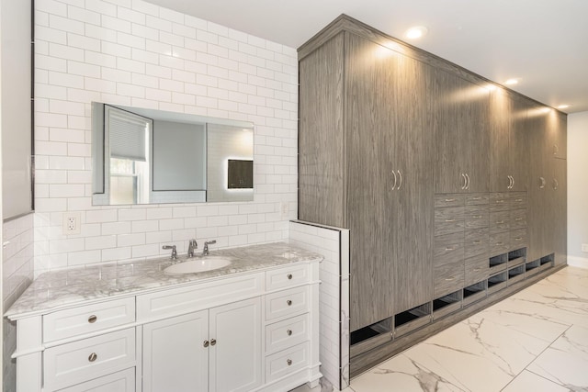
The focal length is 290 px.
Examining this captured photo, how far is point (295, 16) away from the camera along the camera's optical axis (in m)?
2.08

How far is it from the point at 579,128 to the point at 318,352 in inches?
227

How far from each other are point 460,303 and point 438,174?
1.38 metres

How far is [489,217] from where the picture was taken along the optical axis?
128 inches

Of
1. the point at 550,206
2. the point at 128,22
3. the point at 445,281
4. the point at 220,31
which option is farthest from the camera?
the point at 550,206

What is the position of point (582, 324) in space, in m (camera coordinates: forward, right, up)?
(2.89, 2.91, -1.30)

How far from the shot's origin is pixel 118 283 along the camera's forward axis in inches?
57.4

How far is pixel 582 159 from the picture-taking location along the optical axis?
472 cm

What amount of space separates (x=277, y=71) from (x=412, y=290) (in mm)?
2235

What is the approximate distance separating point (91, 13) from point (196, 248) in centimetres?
162

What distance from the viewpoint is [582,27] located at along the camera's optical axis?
2.20 metres

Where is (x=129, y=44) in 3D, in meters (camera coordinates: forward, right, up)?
(1.87, -1.08, 0.99)

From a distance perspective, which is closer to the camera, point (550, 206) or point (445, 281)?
point (445, 281)

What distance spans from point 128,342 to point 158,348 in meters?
0.15

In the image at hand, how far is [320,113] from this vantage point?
2314mm

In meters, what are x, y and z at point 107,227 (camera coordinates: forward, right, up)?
(1.81, -1.18, -0.20)

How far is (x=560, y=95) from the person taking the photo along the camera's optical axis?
387 cm

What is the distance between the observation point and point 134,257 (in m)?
1.90

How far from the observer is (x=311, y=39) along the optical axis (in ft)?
7.72

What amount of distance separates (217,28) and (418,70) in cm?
173

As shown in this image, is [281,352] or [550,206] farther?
[550,206]

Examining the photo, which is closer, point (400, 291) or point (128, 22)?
point (128, 22)

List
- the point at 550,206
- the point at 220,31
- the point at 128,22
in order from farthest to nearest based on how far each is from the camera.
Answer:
the point at 550,206 > the point at 220,31 > the point at 128,22
